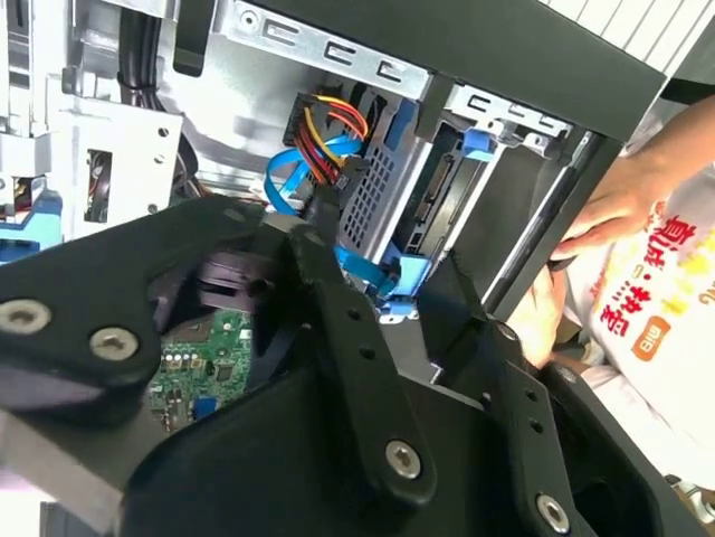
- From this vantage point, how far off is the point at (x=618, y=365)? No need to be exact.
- 733 mm
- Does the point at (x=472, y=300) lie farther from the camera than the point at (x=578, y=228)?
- nope
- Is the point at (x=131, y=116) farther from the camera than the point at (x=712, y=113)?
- nope
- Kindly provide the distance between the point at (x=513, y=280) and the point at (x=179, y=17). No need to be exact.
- 222 mm
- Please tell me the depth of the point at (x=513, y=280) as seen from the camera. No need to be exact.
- 272 mm
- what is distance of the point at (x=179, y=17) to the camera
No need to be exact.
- 130 mm
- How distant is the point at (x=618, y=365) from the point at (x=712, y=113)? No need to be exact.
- 401 mm
